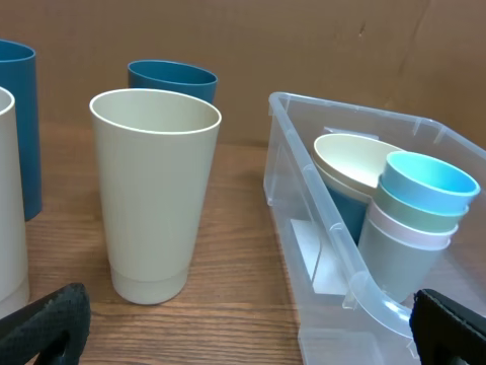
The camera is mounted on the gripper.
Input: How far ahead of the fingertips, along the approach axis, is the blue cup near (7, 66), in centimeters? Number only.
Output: 20.8
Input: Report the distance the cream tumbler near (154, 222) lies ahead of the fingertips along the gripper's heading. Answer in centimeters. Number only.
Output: 12.7
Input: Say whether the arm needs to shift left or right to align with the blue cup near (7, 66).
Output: left
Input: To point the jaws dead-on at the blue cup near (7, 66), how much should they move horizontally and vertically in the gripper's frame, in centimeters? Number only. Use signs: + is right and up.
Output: -19.9, 4.2
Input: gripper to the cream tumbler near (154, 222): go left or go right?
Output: left
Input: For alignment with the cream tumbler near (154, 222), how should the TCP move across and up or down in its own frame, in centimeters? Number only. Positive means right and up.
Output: -7.0, -5.6
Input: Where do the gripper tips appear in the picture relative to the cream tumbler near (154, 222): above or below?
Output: below
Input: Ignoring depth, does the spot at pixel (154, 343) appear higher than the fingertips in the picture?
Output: no
